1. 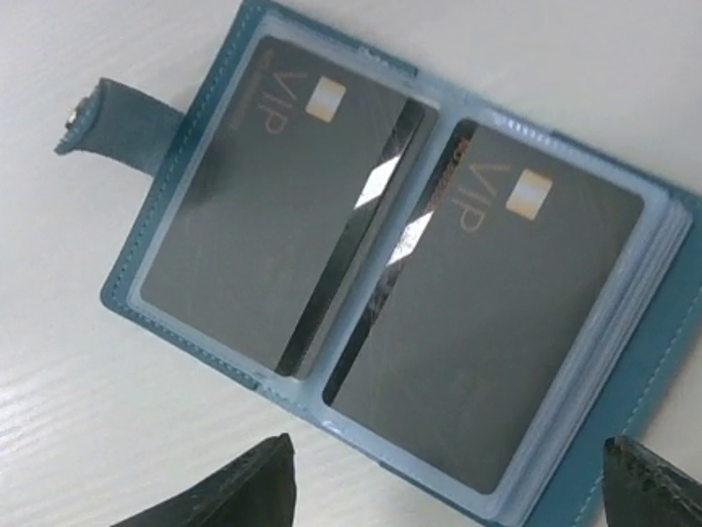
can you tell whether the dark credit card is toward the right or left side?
Right

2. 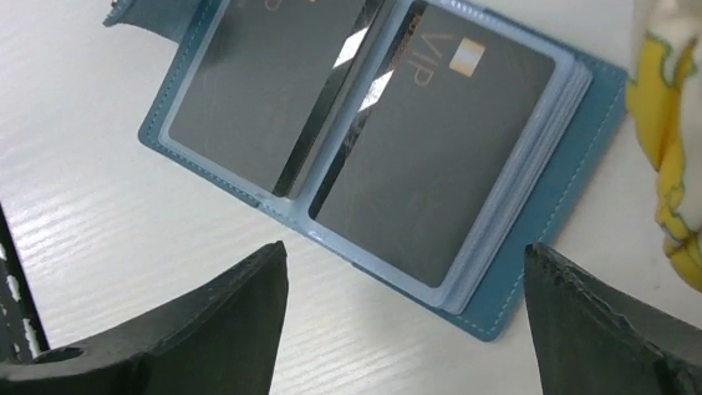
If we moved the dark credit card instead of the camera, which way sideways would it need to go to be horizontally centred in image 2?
Left

